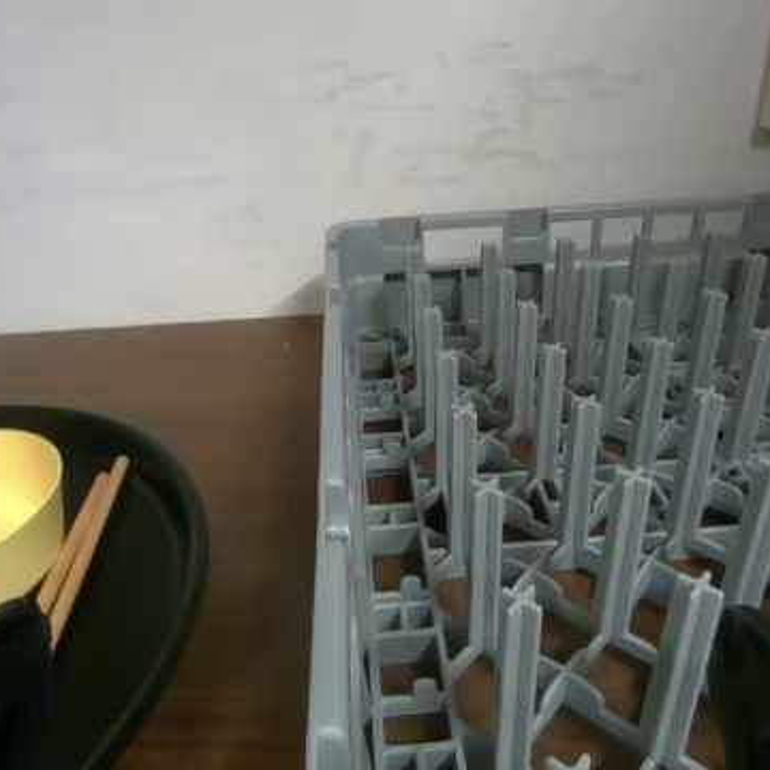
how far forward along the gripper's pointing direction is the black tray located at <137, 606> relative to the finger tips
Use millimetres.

179 mm

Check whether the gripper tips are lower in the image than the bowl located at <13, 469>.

yes

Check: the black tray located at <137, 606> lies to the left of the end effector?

yes

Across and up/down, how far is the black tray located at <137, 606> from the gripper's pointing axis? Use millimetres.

113 mm to the left, 159 mm down

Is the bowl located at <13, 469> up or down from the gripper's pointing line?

down

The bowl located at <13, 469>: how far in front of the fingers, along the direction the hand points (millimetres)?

243 mm

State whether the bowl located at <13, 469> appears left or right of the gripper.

left

